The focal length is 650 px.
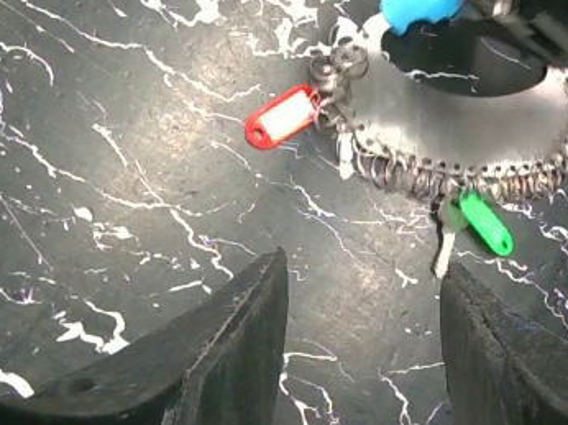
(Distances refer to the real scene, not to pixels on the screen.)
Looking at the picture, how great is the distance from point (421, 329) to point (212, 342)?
30.6cm

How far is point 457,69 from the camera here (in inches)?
15.41

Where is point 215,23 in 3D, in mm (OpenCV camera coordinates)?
(-38, -108, 372)

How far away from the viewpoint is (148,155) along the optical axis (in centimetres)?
36.4

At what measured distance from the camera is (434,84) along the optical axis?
0.389 m

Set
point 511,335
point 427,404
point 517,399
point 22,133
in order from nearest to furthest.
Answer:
point 517,399
point 511,335
point 22,133
point 427,404

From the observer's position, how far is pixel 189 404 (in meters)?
0.074

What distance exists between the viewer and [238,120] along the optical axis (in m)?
0.371

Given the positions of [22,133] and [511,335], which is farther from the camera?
[22,133]

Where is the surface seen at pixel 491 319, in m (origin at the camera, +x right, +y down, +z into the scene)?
(0.033, 0.017, 0.100)

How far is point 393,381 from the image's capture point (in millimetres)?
378

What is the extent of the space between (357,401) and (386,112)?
0.171 metres

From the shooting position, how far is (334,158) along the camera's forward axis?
378 millimetres

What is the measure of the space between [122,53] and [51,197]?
87 mm

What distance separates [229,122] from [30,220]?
0.116 m

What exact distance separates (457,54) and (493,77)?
0.028 metres

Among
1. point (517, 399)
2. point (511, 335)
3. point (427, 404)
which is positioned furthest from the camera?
point (427, 404)

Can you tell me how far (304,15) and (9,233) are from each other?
0.201m

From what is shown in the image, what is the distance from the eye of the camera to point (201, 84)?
0.369m

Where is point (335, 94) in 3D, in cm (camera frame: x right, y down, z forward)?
(3.1, -7.0, 38.0)

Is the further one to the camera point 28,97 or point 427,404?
point 427,404

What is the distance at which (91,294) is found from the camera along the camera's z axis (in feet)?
1.168
